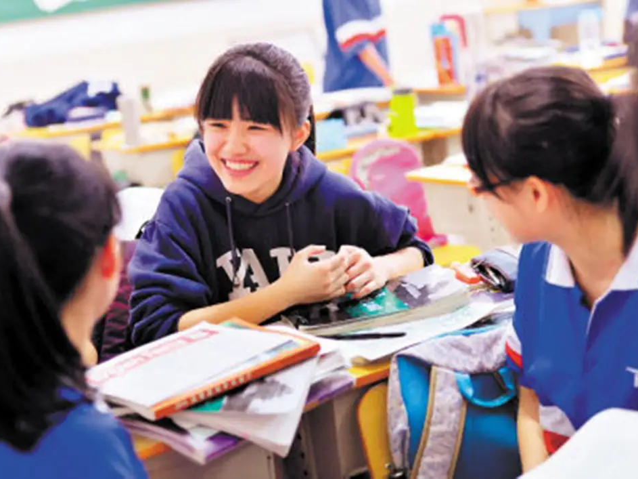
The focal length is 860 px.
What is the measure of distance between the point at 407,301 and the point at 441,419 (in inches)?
11.6

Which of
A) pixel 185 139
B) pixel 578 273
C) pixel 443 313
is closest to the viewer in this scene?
pixel 578 273

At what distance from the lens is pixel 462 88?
4281mm

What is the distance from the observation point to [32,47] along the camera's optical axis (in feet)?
18.4

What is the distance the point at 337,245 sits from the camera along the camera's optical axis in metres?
2.03

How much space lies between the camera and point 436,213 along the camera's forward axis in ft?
10.3

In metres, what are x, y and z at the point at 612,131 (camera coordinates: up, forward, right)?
(0.16, 1.28, 0.43)

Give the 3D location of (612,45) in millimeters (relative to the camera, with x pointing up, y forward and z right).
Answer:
(1063, 4739, 1607)

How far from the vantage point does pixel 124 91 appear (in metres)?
5.83

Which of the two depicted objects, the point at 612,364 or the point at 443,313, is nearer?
the point at 612,364

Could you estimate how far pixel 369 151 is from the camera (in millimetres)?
3180

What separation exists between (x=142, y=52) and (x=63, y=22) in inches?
21.7

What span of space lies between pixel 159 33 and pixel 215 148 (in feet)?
14.2

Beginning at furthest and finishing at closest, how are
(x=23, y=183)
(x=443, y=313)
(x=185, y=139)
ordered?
(x=185, y=139) > (x=443, y=313) > (x=23, y=183)

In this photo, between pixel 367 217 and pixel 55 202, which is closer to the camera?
pixel 55 202

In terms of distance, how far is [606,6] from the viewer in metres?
6.07

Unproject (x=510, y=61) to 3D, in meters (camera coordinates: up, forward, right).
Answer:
(0.88, 4.28, 0.95)

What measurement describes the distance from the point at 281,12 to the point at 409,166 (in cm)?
328

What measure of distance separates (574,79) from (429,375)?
55cm

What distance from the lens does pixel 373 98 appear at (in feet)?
13.8

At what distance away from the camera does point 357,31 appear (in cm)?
440

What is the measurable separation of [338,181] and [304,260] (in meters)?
0.30

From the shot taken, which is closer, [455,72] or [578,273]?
[578,273]
